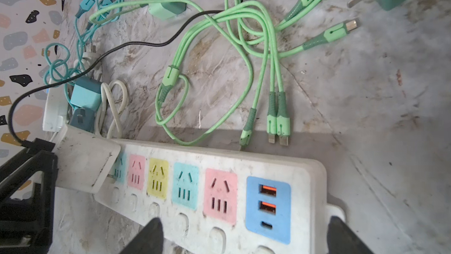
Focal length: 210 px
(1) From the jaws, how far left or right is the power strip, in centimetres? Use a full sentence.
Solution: The left/right gap between the gripper fingers and the power strip measures 0.4 cm left.
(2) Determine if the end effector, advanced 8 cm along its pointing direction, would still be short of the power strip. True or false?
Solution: False
